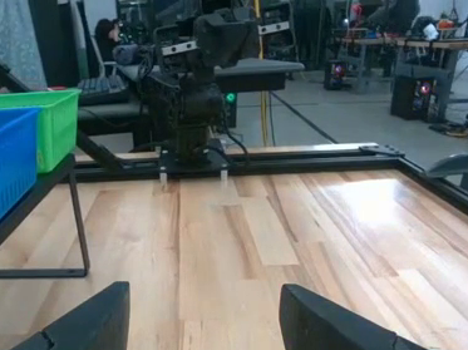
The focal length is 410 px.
Along the approach direction, how far must the gripper still advance to reach the green tray at pixel x=57, y=133? Answer: 0.253 m.
gripper has to go right for the green tray at pixel x=57, y=133? Answer yes or no. Answer: No.
